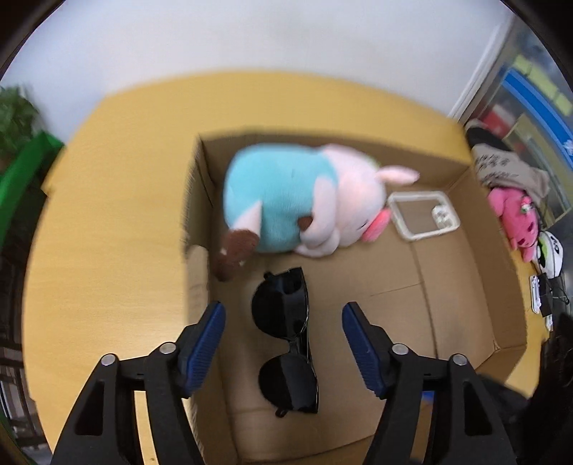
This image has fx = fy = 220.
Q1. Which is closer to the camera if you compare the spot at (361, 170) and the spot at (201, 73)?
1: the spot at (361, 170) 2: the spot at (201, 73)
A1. 1

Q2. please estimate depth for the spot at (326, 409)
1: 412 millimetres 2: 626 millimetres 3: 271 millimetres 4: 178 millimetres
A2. 4

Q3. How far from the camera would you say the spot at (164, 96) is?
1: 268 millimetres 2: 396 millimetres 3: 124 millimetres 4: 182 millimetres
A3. 2

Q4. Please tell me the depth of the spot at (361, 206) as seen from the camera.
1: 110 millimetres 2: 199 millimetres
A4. 2

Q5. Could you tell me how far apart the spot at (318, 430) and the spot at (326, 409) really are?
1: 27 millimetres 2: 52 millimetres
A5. 1

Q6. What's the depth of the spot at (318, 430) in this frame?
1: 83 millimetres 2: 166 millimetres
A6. 2

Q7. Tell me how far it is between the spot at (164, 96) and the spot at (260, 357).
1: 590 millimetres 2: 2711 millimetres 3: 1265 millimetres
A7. 1

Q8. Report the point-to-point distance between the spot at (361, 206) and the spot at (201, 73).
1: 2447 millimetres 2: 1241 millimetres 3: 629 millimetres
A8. 3

